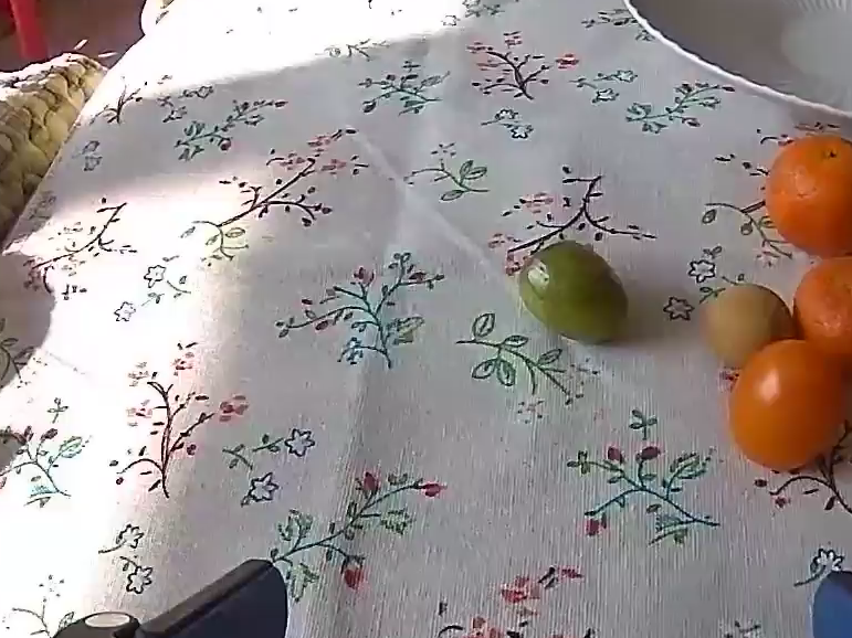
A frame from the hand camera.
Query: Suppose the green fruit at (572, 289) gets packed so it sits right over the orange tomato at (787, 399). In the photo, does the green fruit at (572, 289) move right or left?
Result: Right
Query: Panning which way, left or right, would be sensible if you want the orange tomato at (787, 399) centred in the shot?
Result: Right
